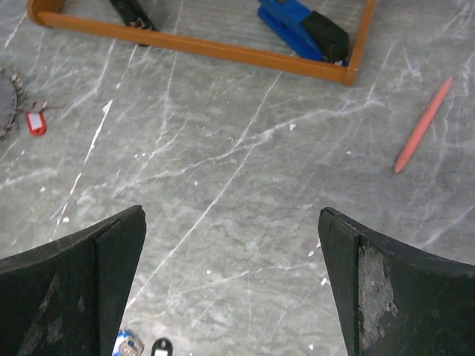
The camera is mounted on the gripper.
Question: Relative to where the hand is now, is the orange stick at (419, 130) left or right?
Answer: right

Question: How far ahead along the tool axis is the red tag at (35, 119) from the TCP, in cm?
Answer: around 25.2 centimeters

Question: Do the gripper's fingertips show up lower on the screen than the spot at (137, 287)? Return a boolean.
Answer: false

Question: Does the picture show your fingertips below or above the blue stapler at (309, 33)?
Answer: below

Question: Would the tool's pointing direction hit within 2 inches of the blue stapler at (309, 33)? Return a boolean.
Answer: false

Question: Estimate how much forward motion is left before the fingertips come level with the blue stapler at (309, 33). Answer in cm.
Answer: around 27.3 centimeters

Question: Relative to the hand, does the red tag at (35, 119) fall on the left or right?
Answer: left

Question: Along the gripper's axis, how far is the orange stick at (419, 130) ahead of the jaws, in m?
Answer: around 0.179 meters

